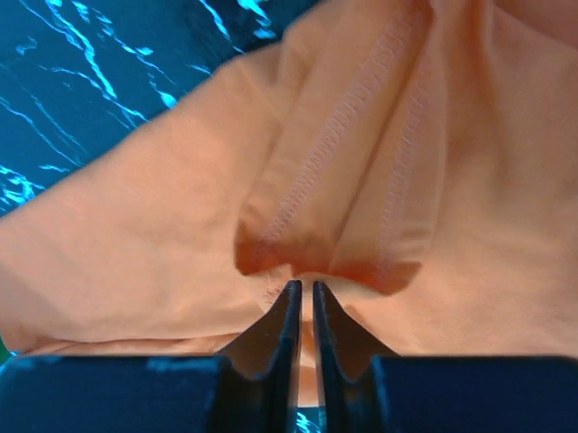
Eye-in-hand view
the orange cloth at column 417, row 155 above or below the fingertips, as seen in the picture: above
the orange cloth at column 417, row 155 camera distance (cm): 12
